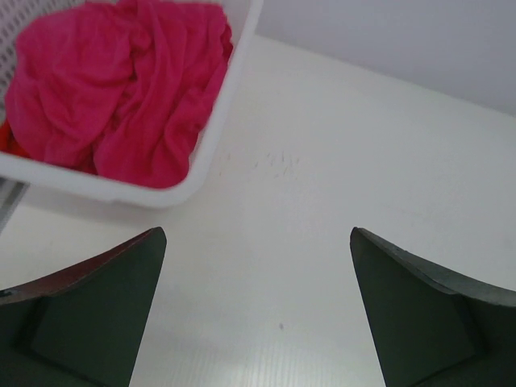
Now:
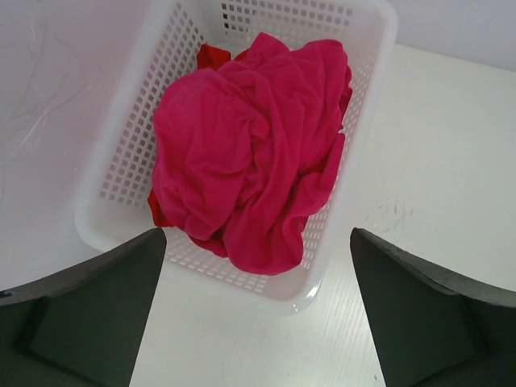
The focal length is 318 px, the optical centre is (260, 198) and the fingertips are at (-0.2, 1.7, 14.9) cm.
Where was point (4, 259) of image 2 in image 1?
out of view
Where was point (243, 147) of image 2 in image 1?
[122, 53]
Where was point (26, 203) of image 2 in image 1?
out of view
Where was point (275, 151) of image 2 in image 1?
[156, 60]
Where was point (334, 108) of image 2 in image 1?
[215, 42]
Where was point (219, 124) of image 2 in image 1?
[96, 35]
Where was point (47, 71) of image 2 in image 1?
out of view
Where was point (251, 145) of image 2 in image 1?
[130, 54]
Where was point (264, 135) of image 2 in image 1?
[145, 45]
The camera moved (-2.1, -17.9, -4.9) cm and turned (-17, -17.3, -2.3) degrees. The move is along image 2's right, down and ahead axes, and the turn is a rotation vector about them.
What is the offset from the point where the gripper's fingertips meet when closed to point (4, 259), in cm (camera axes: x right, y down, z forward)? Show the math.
In image 1: out of view, so can't triangulate
Estimated depth ≈ 26.2 cm
Right of the camera ≈ -21.4 cm
Down from the camera ≈ 5.1 cm
Offset = (right, down, depth) - fingertips = (-21.4, 5.1, 26.2) - (-0.2, 1.7, 14.9) = (-21.2, 3.4, 11.3) cm
Would the fingertips close on that exact spot? no
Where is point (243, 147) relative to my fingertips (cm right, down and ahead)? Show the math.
In image 1: (122, 53)
Lens distortion: small
Corrected for the turn = (122, 53) rotated by (17, 17.3, 2.3) degrees = (219, -68)
Shift in y = -68 - 147 = -215 px
Pixels from centre = -68 - 198 = -266 px
Depth = (focal length × move down - pixels from centre × move ahead) / shift = (318 × (-17.9) - (-266) × (-4.9)) / (-215) = (-5692.2 - 1303.4) / (-215) = -6995.6 / (-215) = 32.5 cm
Right of the camera = (x - centre x) × depth / focal length = (243 - 260) × 32.5 / 318 = -1.7 cm
Down from the camera = (y - centre y) × depth / focal length = (147 - 198) × 32.5 / 318 = -5.2 cm
Offset = (right, down, depth) - fingertips = (-1.7, -5.2, 32.5) - (-0.2, 1.7, 14.9) = (-1.5, -6.9, 17.6) cm
Would the fingertips close on that exact spot? no
